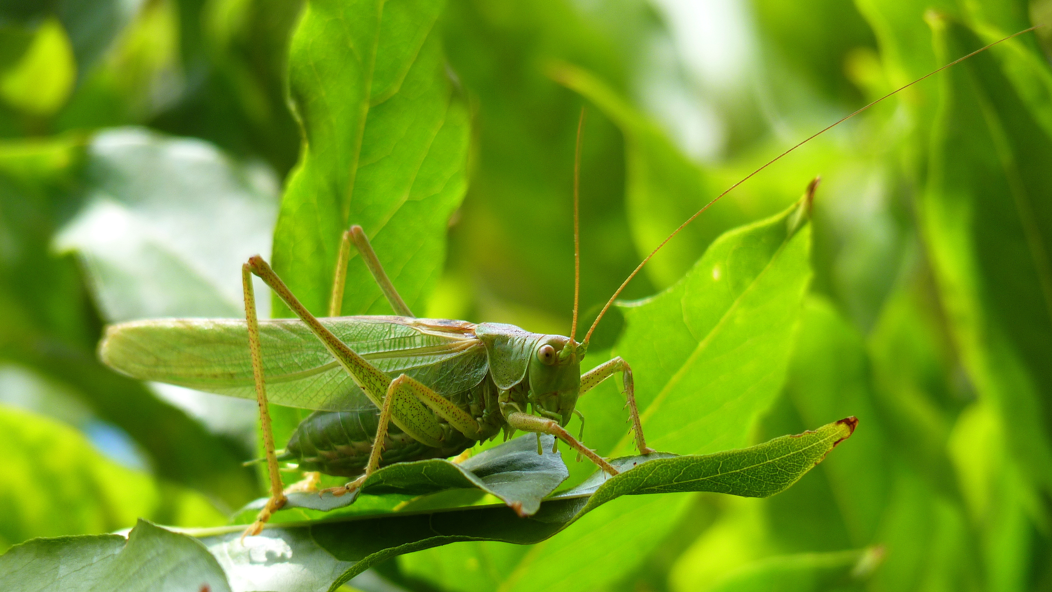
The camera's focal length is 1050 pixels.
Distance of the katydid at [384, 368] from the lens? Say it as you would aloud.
Twelve centimetres
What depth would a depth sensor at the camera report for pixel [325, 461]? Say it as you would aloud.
Eleven centimetres
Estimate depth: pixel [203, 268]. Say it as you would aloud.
Thirteen centimetres
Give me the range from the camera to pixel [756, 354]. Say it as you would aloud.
Ten centimetres
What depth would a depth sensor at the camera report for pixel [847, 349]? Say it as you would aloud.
Twelve centimetres
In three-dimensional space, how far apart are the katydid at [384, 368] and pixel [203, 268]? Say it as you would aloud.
Three centimetres
